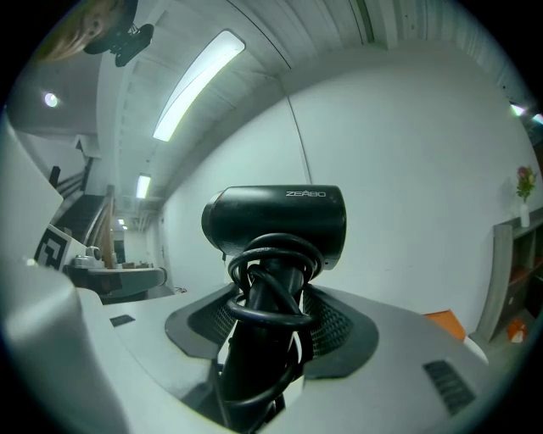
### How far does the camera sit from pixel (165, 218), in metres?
2.375

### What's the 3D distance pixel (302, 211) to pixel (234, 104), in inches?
65.0

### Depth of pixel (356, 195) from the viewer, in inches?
21.7

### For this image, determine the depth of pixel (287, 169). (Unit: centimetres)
76.7

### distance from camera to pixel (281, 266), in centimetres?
8.7

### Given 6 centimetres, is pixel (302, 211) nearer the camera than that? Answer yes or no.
No.

